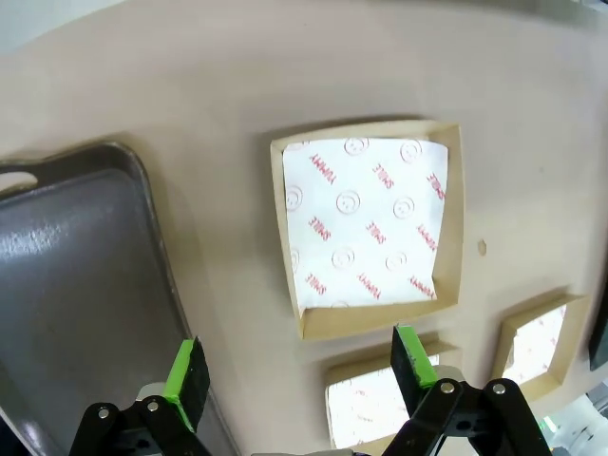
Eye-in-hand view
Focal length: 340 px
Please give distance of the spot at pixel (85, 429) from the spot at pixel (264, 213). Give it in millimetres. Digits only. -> 190
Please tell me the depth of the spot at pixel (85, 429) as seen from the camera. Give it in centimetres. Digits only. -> 7.2
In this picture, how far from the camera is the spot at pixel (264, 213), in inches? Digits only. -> 9.7
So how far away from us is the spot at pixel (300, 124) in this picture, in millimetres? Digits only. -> 231
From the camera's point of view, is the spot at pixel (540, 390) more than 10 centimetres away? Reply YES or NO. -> YES
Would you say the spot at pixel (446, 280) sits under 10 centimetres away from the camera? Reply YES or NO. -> NO
